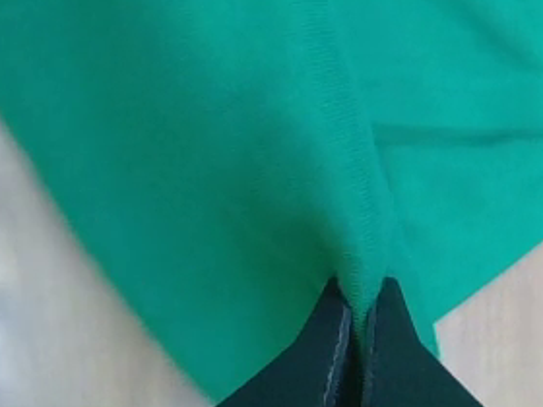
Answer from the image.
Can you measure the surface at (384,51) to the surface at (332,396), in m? My estimate is 0.189 metres.
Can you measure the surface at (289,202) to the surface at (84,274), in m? My estimate is 0.125 metres.
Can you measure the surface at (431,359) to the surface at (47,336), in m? My estimate is 0.176 metres.
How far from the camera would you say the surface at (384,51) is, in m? It's 0.262 metres away.
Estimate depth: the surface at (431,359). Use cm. Close to 10.0 centimetres.
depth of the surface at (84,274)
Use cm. Its depth is about 25.2 centimetres.
